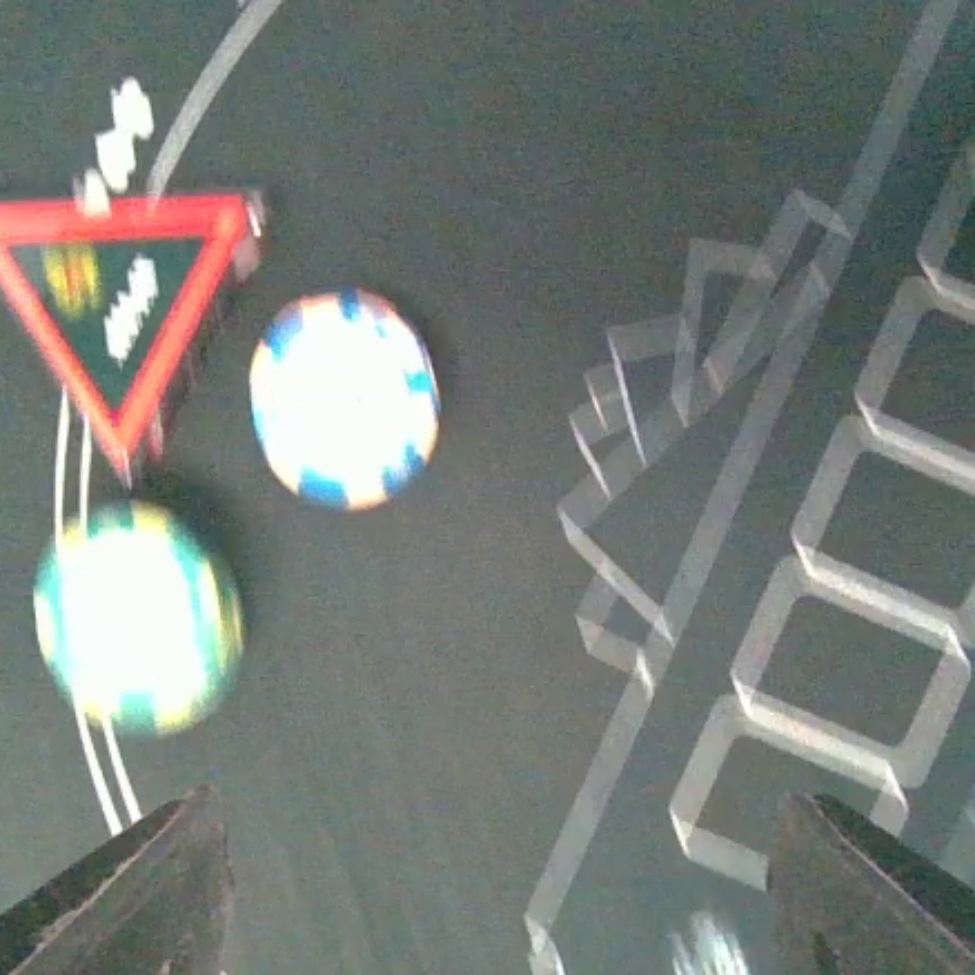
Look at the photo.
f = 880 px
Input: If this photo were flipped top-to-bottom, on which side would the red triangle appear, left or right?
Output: left
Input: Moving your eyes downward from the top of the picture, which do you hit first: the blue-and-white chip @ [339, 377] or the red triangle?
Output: the red triangle
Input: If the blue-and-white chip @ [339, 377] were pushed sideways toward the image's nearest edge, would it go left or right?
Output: left
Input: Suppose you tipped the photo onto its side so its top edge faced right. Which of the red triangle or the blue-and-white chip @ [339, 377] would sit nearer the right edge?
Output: the red triangle
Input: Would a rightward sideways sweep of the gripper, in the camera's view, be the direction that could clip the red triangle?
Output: no
